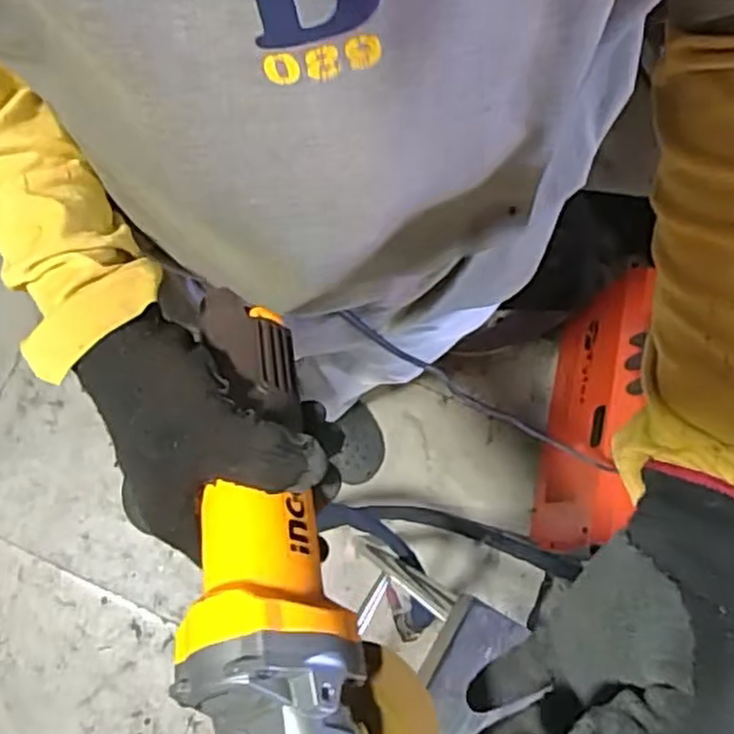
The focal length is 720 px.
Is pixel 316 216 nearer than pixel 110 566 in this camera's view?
Yes

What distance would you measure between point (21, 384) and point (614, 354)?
1.081 meters

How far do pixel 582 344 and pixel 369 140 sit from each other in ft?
3.610

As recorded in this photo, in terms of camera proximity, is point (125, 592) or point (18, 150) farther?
point (125, 592)

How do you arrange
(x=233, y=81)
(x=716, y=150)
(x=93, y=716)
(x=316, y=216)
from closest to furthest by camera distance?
(x=233, y=81) → (x=316, y=216) → (x=716, y=150) → (x=93, y=716)

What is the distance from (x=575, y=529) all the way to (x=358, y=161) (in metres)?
0.979

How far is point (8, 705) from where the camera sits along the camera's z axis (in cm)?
125.8

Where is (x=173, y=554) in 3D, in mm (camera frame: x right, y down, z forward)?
(-367, 355, 1327)

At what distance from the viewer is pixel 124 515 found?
1323 millimetres

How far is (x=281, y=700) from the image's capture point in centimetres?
29.2

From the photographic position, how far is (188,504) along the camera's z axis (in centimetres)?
35.4

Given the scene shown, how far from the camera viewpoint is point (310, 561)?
0.338 m

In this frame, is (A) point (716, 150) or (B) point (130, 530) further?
(B) point (130, 530)

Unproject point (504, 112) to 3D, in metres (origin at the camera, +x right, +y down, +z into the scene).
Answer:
(0.051, -0.095, 0.277)

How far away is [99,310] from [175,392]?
0.199 ft

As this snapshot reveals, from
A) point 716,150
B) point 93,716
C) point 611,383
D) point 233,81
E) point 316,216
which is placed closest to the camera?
point 233,81

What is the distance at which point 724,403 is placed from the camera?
329 millimetres

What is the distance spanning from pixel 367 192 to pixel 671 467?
7.21 inches

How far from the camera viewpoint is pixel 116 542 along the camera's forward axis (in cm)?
133.5

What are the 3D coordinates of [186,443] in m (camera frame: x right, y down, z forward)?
(-0.085, 0.036, 0.330)

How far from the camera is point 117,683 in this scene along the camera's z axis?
1.284 m

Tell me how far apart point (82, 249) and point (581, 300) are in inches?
46.08

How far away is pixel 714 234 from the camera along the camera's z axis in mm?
335
